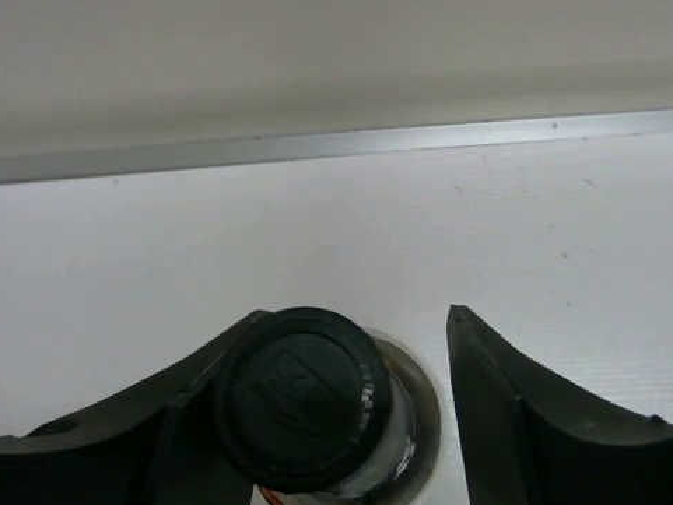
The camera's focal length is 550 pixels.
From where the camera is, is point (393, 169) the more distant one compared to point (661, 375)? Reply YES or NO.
YES
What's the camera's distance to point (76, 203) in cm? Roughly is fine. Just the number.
41
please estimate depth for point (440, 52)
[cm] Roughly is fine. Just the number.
34
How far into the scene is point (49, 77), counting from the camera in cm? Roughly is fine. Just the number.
36
